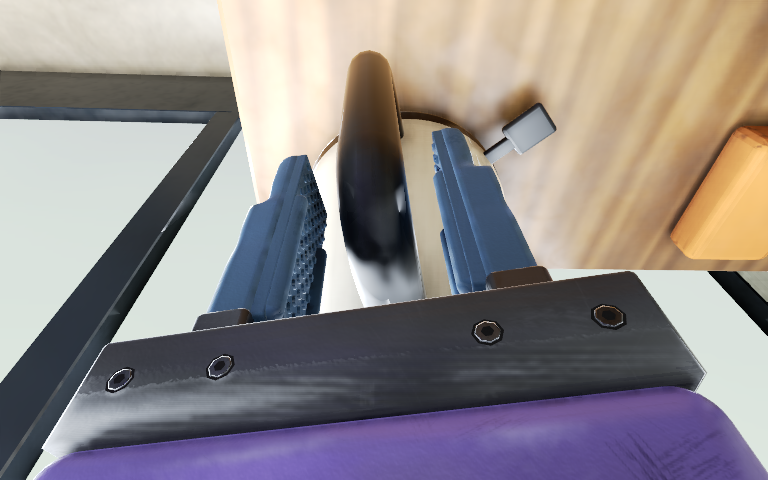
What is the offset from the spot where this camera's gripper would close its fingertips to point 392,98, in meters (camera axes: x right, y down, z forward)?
(0.007, -0.036, 0.018)

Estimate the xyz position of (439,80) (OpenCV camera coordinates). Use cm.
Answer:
(3.8, -11.0, 27.6)

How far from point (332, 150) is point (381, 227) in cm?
17.6

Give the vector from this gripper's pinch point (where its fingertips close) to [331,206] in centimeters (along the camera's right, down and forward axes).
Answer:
(-2.8, 0.4, 8.6)

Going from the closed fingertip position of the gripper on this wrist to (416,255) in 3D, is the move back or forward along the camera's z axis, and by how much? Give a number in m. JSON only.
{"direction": "back", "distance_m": 0.018}

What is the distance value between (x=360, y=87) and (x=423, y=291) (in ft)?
0.28

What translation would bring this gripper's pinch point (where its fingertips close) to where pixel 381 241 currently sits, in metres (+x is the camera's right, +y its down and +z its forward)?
(0.002, 0.025, -0.028)

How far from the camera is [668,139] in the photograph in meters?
0.31

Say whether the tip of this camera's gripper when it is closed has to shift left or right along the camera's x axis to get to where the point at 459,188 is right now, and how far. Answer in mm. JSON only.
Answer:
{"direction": "right", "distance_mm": 24}

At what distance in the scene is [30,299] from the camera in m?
0.51

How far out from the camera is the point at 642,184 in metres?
0.33

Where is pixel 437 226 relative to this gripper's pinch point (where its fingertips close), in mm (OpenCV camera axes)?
(30, 18, 49)

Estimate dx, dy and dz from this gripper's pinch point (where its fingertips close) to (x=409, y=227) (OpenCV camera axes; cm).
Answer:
(1.1, 2.0, -2.3)

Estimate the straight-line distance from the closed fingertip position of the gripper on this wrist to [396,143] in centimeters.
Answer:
1.8

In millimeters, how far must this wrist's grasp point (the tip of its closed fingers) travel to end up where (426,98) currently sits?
156

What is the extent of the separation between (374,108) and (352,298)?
3.20 inches

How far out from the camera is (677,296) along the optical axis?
1.820ft

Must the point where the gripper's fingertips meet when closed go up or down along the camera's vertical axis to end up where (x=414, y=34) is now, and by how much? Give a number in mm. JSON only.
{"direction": "up", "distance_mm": 107}

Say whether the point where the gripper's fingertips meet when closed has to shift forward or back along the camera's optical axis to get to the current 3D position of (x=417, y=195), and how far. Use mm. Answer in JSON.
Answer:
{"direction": "forward", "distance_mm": 65}

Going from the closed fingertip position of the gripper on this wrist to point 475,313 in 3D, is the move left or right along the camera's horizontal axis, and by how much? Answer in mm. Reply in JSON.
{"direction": "right", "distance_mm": 18}
